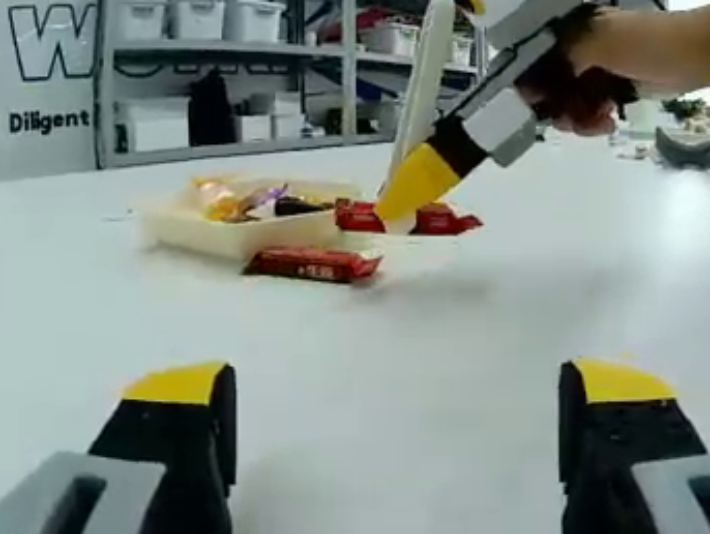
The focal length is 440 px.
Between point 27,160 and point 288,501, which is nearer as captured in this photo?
point 288,501

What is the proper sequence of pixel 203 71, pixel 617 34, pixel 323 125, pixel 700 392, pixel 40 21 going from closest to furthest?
pixel 700 392 → pixel 617 34 → pixel 40 21 → pixel 203 71 → pixel 323 125

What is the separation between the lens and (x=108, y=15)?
158.8 cm

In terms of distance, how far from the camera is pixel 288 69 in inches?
114.38

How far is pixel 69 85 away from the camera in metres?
2.04

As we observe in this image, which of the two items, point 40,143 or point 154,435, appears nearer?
point 154,435

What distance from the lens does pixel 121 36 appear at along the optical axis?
174.9 centimetres

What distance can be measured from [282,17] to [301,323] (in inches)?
122.95

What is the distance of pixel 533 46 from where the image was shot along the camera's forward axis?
192mm

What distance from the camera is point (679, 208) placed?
0.43 meters

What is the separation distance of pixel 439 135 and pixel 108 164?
2158 mm

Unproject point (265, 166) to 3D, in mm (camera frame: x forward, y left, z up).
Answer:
(944, 201, 218)

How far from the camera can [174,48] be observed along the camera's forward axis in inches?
72.79

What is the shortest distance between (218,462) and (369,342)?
131 mm

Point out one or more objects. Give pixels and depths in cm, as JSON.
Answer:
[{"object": "tray", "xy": [228, 232], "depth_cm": 30.6}, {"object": "worktop", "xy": [36, 321], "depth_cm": 21.3}]

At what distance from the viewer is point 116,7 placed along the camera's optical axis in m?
1.68

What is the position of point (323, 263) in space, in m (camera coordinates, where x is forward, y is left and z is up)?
(0.286, 0.020, 0.002)

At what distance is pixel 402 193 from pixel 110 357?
17.5 cm
